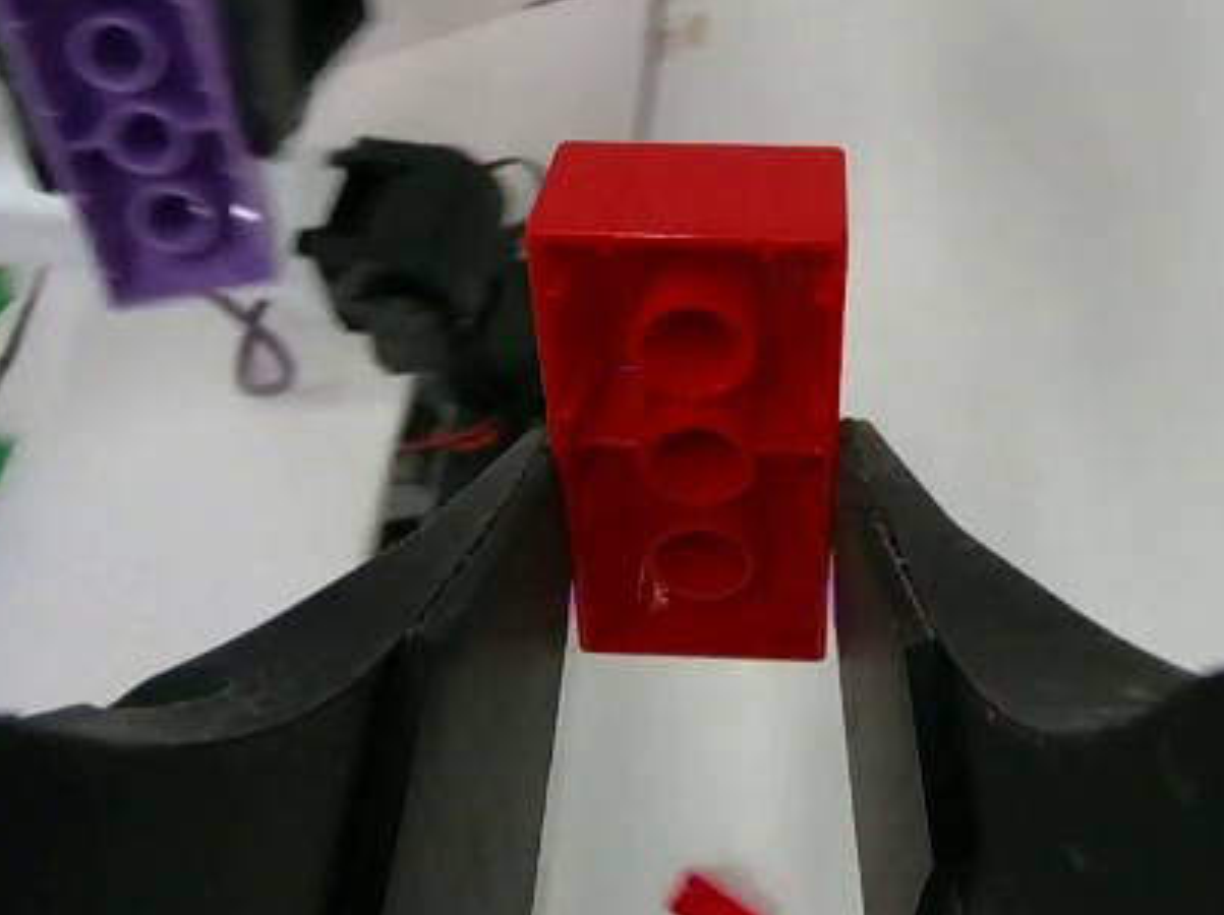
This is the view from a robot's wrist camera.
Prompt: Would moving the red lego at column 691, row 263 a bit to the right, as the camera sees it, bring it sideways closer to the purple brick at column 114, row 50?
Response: No

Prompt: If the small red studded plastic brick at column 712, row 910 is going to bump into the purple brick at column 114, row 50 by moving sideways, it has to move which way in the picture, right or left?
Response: Left

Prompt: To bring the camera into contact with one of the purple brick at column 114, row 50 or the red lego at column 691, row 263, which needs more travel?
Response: The purple brick

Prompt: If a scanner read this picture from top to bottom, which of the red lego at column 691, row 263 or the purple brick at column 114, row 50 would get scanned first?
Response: The purple brick

